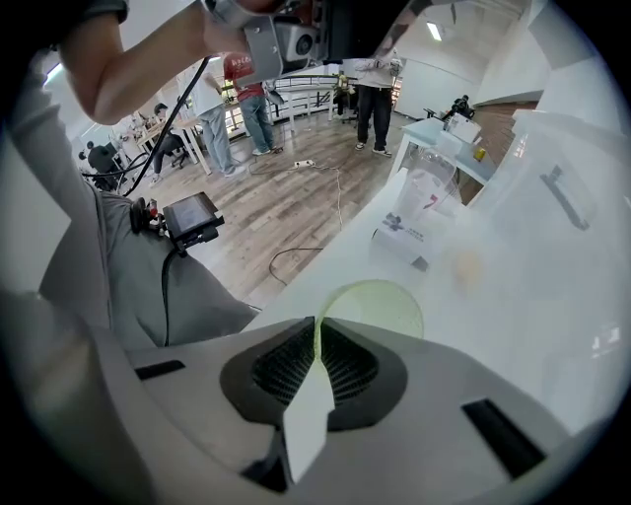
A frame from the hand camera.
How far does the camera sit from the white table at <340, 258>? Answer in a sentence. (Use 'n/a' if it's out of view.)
The depth is 249 mm.

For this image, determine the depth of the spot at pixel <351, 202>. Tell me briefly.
Depth: 1384 mm.

